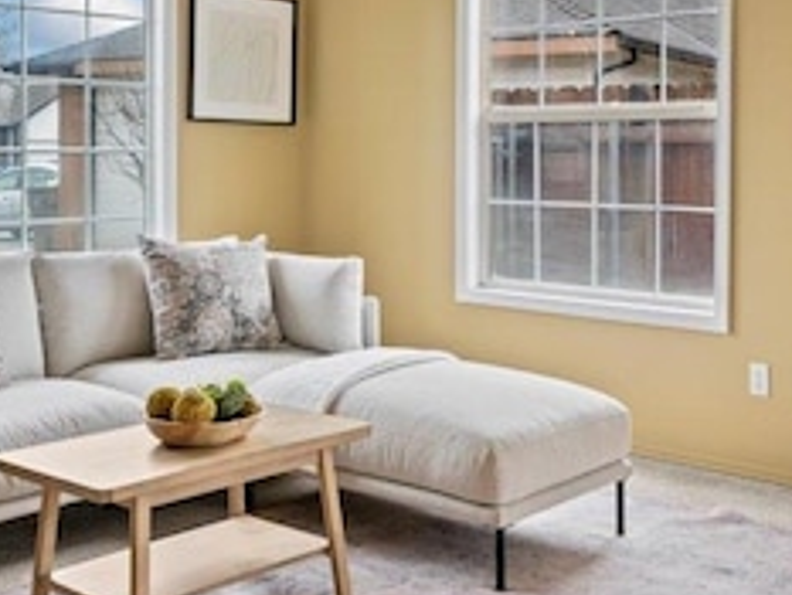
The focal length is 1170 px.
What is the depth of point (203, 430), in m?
2.86
